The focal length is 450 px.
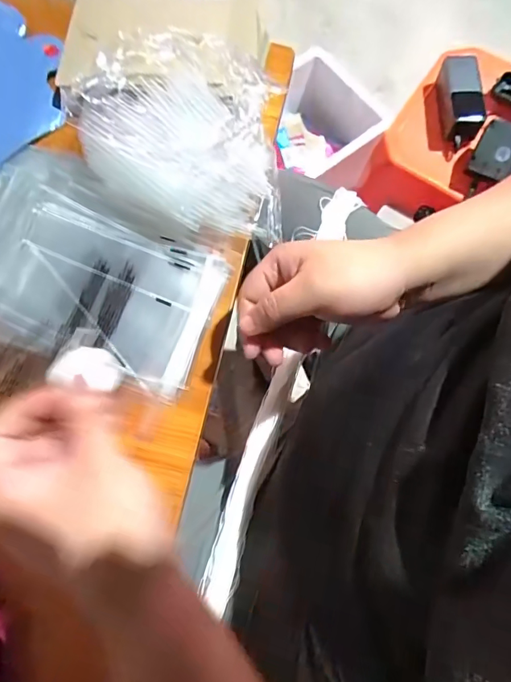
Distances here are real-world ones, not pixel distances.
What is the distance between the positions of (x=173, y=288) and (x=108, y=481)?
0.667ft

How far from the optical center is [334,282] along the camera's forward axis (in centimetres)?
31.5

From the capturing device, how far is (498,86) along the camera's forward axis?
754 millimetres

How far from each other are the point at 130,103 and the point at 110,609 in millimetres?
412

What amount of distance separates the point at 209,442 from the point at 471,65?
2.947 ft

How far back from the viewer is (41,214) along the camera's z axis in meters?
0.419

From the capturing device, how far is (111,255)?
418 millimetres

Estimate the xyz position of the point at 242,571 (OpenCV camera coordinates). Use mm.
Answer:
(-13, 229, 448)

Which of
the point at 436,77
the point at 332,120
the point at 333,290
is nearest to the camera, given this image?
the point at 333,290

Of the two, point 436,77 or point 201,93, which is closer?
point 201,93

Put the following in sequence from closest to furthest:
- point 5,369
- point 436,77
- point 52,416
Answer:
point 52,416 < point 5,369 < point 436,77

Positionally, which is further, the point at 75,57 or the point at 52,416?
the point at 75,57

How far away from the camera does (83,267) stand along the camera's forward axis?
41.3 centimetres

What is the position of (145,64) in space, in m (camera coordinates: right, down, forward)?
(-0.100, -0.251, 0.410)

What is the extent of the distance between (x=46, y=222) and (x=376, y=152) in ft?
1.917

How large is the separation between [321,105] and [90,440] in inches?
48.08

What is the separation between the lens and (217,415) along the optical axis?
110.3 cm

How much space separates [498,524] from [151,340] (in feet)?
0.962

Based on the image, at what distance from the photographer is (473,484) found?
22.6cm

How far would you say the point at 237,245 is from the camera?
1.388 ft

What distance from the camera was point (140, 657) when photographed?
243mm

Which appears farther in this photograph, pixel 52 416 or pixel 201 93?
pixel 201 93

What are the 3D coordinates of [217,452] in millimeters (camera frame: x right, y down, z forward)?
(-92, 266, 1079)
